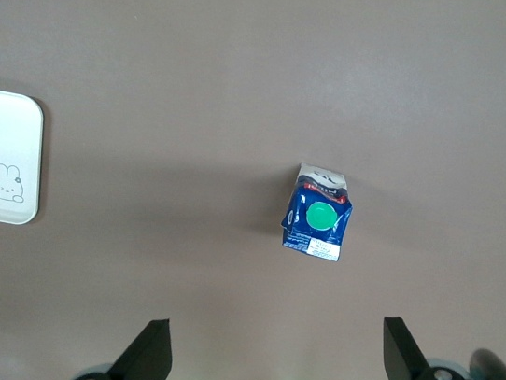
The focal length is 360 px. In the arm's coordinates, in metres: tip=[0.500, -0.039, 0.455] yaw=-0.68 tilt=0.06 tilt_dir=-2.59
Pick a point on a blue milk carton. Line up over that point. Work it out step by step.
Blue milk carton: at (318, 214)
Where the gripper would land: (294, 204)
Gap right in the picture ~ 0.028 m
Gap up in the picture ~ -0.009 m
Picture right, in the arm's axes = (cos(yaw), sin(yaw)) = (cos(-0.68), sin(-0.68)) = (0.778, -0.629)
Picture up, in the arm's axes = (-sin(yaw), cos(yaw)) = (0.629, 0.778)
Move = gap right * picture right + gap up * picture up = 0.028 * (0.778, -0.629) + (-0.009) * (0.629, 0.778) = (0.016, -0.025) m
Target = tip + move = (0.500, -0.039) + (0.016, -0.025) = (0.516, -0.064) m
Distance to move = sqrt(0.016**2 + (-0.025)**2) = 0.030 m
Lined up to begin with (within 0.02 m)? 0.030 >= 0.02, so no
